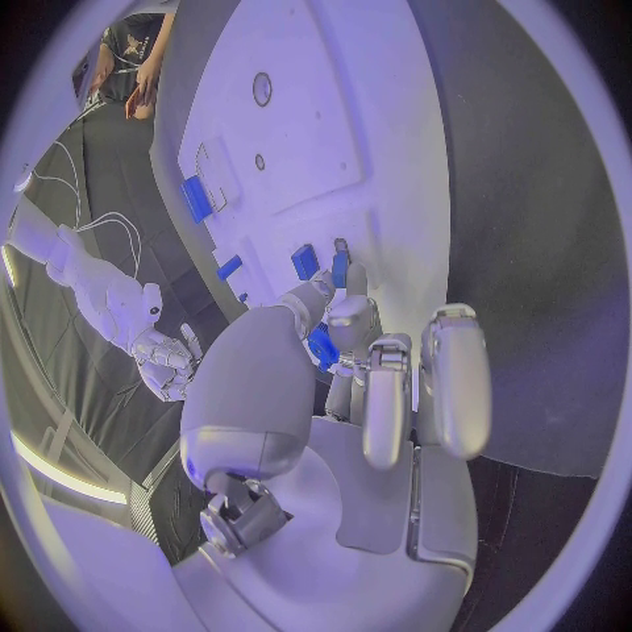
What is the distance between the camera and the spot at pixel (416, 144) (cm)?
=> 7 cm
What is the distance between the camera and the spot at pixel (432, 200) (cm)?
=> 8 cm
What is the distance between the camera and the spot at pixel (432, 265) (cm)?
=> 10 cm
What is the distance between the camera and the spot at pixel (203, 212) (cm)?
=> 23 cm
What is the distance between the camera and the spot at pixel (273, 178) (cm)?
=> 13 cm
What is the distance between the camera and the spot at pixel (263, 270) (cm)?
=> 24 cm
